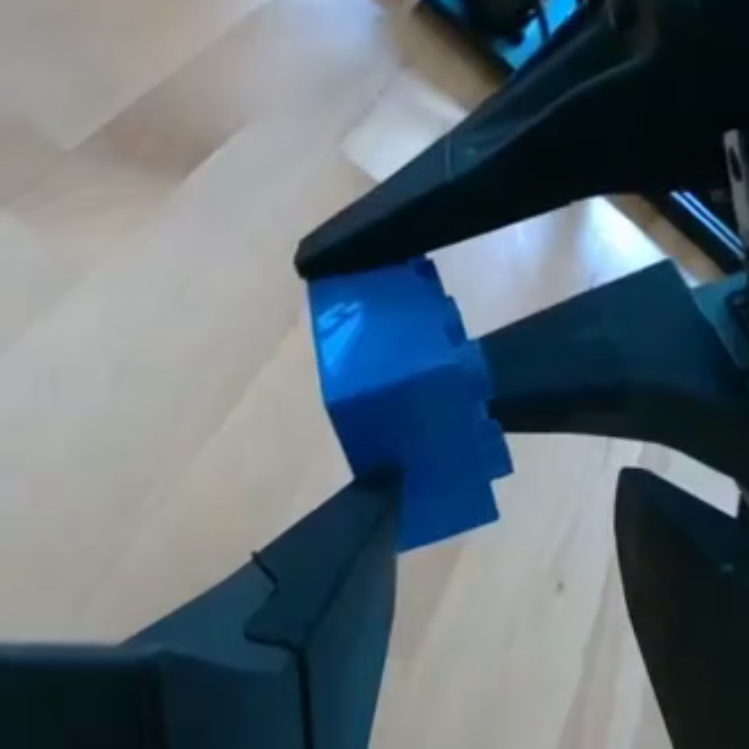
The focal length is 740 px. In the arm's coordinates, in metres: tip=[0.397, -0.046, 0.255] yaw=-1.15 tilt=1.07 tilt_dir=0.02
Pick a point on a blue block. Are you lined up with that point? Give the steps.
Blue block: at (397, 358)
Going straight down, the gripper lands at: (453, 533)
Offset right in the image ≈ -0.018 m
Offset up in the image ≈ 0.021 m
Image right, in the arm's axes = (cos(yaw), sin(yaw)) = (cos(-1.15), sin(-1.15)) = (0.408, -0.913)
Image up, in the arm's axes = (-sin(yaw), cos(yaw)) = (0.913, 0.408)
Move = offset right * image right + offset up * image up = -0.018 * (0.408, -0.913) + 0.021 * (0.913, 0.408) = (0.012, 0.025) m
New position = tip + move = (0.397, -0.046) + (0.012, 0.025) = (0.409, -0.021) m
Distance to move = sqrt(0.012^2 + 0.025^2) = 0.028 m
Lined up (within 0.02 m)? 0.028 >= 0.02, so no
